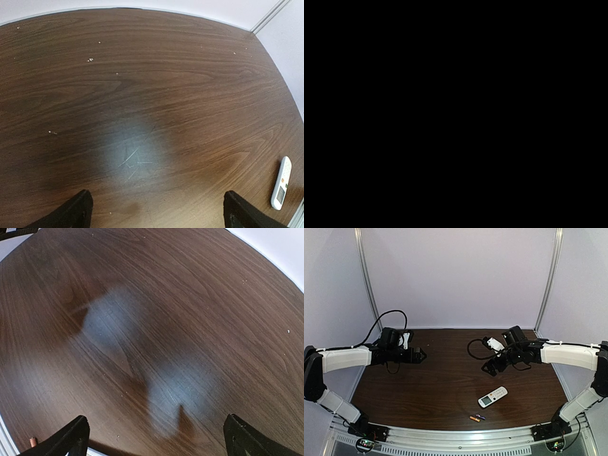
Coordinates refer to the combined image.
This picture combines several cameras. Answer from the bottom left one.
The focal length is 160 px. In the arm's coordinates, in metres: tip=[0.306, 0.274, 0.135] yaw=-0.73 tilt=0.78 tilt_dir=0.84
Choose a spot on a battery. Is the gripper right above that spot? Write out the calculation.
Battery: at (32, 442)
Where the gripper would land: (156, 412)
Gap right in the image ≈ -0.209 m
Gap up in the image ≈ -0.074 m
Image right, in the arm's axes = (cos(yaw), sin(yaw)) = (cos(-0.73), sin(-0.73)) = (0.745, -0.667)
Image up, in the arm's axes = (-sin(yaw), cos(yaw)) = (0.667, 0.745)
Move = gap right × image right + gap up × image up = -0.209 × (0.745, -0.667) + (-0.074) × (0.667, 0.745) = (-0.205, 0.084) m
Target = tip + move = (0.306, 0.274) + (-0.205, 0.084) = (0.101, 0.358) m
Length of the move = √((-0.205)² + 0.084²) = 0.222 m
Lined up (within 0.02 m)? 0.222 ≥ 0.02, so no
